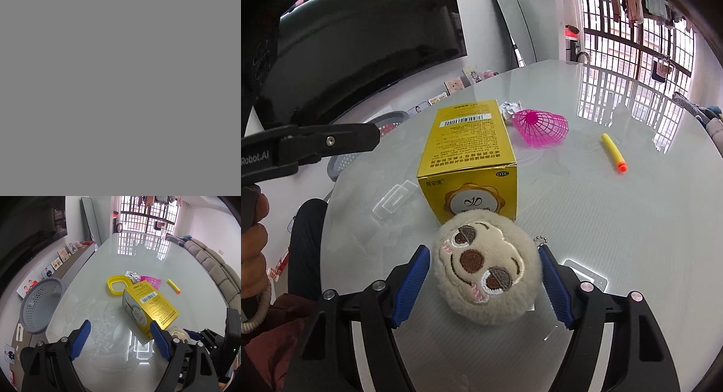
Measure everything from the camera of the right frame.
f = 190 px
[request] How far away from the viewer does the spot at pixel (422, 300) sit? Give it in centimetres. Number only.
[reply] 12.8
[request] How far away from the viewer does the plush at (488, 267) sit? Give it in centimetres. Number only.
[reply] 9.4
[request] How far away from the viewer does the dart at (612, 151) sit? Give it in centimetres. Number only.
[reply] 18.7
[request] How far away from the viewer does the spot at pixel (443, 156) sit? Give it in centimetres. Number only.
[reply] 12.2
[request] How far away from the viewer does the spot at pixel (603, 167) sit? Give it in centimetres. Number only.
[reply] 18.7
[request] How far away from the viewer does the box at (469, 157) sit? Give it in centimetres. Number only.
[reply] 11.7
